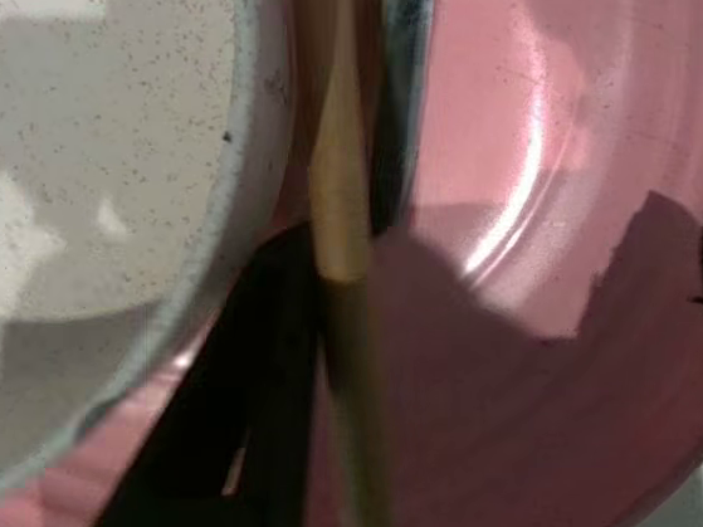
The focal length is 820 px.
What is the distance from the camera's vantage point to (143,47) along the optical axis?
14.3cm

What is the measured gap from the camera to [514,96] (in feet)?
0.464

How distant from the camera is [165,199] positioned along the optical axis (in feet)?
0.481

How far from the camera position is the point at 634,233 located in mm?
137

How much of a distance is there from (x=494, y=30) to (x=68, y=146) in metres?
0.076

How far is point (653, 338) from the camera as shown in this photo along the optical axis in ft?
0.437

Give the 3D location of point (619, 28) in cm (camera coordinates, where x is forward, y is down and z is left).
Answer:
(13.6, -4.0, -4.6)

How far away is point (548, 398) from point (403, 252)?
0.036 meters

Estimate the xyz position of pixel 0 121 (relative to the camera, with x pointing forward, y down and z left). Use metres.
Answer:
(0.149, -0.024, 0.060)

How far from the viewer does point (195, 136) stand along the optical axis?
14.5cm

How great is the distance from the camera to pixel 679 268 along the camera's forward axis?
13.2 cm

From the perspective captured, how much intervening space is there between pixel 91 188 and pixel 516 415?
8.4 cm

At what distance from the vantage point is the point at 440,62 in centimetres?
14.4

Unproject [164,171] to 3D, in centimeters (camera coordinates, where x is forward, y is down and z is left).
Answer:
(14.6, -1.6, 3.2)

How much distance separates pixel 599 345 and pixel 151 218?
0.264 ft

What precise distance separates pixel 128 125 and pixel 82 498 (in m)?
0.065

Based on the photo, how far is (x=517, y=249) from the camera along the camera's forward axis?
0.143 meters
